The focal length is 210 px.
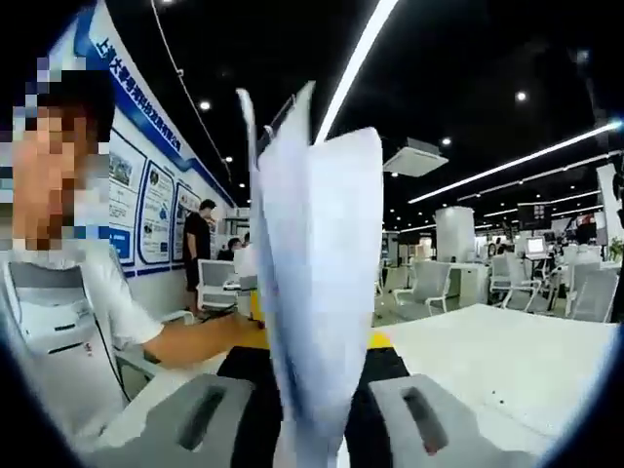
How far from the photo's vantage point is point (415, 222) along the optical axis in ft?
17.675

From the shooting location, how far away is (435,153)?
8.579ft

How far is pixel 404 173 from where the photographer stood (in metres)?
3.408

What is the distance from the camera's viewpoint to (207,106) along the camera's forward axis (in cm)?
179.4

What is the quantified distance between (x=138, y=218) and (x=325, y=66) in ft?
8.339

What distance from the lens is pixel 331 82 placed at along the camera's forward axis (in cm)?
196.0

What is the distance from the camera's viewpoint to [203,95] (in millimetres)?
2049

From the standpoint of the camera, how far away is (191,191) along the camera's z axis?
286.2 cm

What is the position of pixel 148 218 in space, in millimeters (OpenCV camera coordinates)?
(-1753, -191, 1677)

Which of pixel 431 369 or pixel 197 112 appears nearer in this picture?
pixel 431 369

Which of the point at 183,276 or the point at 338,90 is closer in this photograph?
the point at 338,90

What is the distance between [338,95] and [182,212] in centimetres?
258.3

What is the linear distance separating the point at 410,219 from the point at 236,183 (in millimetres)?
4923

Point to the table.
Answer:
[487,365]

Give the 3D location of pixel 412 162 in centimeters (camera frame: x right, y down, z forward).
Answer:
(164.9, -122.4, 292.9)

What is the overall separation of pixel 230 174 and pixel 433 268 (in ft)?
15.529

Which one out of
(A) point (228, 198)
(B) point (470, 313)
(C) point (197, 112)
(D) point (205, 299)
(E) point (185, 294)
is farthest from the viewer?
(A) point (228, 198)

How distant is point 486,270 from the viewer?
243.1 centimetres
